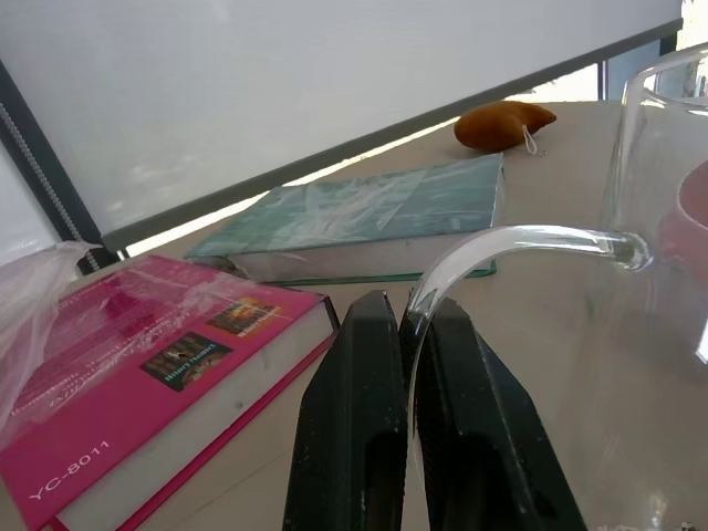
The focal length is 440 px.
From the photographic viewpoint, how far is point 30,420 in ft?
0.704

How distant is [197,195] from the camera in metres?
0.679

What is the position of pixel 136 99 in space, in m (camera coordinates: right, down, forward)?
(-0.307, -0.238, 0.608)

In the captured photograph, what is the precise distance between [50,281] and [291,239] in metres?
0.159

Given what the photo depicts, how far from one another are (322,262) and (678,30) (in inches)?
50.65

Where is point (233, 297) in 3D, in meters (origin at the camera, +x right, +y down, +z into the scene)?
(-0.077, 0.019, 0.279)

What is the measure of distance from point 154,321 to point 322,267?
11.8 centimetres

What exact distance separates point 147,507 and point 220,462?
0.110ft

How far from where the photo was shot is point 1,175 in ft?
1.891

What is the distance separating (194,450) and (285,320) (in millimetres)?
78

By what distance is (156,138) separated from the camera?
24.88 inches

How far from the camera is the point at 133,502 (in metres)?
0.182

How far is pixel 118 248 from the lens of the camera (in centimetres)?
64.9

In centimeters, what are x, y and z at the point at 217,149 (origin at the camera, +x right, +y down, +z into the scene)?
(-21.2, -18.3, 67.4)

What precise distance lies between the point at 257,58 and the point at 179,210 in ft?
0.862

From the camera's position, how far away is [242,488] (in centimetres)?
18.6

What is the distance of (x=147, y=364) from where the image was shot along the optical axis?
233 millimetres

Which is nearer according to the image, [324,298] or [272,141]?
[324,298]

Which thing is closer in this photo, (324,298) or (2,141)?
(324,298)

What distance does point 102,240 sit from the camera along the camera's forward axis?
637 millimetres

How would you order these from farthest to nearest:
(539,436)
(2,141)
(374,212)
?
(2,141) > (374,212) > (539,436)

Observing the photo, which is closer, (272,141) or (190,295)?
(190,295)

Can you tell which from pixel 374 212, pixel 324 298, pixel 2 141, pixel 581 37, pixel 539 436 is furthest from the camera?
pixel 581 37
